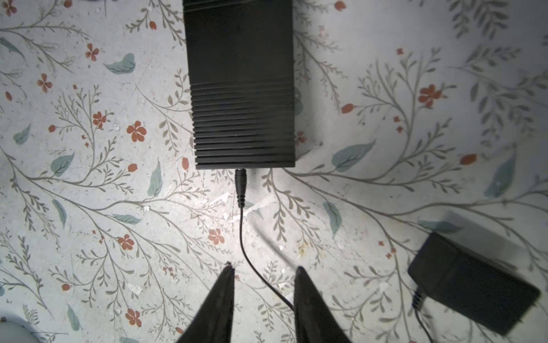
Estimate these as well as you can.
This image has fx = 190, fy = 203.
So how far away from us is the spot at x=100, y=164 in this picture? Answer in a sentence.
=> It's roughly 0.169 meters from the lens.
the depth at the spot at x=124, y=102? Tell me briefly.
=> Depth: 0.158 meters.
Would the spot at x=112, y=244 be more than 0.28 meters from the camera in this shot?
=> No.
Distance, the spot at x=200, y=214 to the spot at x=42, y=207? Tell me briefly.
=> Around 0.163 meters, point to point.
